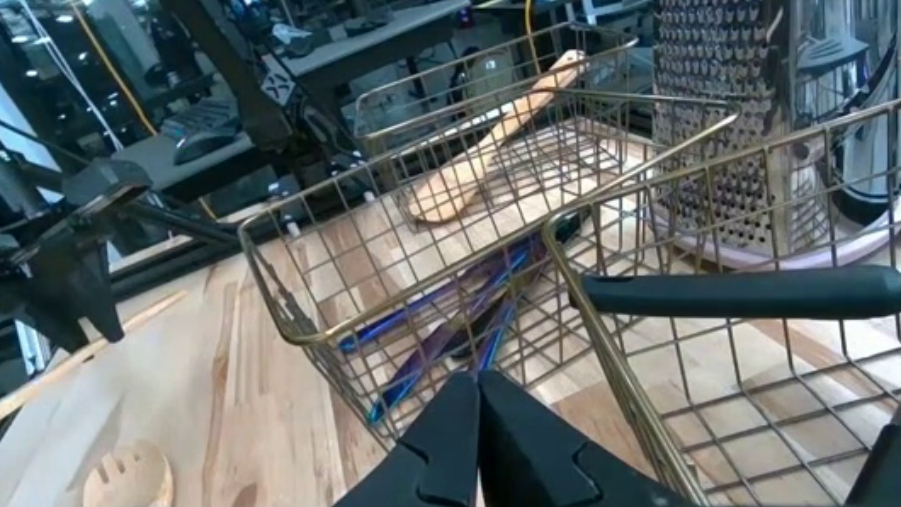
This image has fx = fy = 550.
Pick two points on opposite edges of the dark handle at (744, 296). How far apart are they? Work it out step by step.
Actual size ≈ 1.7 cm
Edge pixels: (744, 274), (744, 317)
Size in the image = 317 - 274 = 43 px
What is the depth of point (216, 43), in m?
0.578
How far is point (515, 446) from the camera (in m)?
0.073
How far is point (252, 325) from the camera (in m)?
0.543
